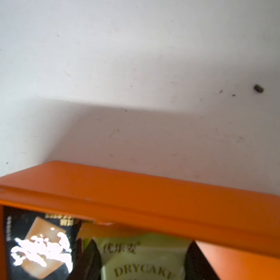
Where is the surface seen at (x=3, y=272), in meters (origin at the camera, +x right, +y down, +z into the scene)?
(-0.079, 0.071, 0.108)

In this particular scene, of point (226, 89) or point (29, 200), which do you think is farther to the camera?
point (226, 89)

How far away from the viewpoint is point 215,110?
4.44 inches

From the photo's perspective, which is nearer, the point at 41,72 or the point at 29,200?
the point at 29,200

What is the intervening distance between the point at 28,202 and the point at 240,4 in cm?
14.3

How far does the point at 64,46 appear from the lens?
12.3cm

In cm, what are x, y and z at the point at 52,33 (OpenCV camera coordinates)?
(-5.8, -6.5, 12.3)

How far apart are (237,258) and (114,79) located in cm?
13.2

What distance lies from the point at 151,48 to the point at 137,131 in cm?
4.8

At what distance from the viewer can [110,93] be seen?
4.75 inches

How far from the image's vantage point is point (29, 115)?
130mm

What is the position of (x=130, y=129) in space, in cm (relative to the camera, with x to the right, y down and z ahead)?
(-0.6, -0.7, 12.1)

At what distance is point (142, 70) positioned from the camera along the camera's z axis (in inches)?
4.59

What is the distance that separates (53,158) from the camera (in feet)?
0.428

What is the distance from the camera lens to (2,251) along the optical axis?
0.107 m

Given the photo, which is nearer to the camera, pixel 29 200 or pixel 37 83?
pixel 29 200

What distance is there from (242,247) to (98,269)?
53mm

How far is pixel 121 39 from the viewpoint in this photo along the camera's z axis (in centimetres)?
11.7

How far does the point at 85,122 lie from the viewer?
0.125 meters

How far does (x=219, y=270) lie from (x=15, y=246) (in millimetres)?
125

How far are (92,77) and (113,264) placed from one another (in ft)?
0.323
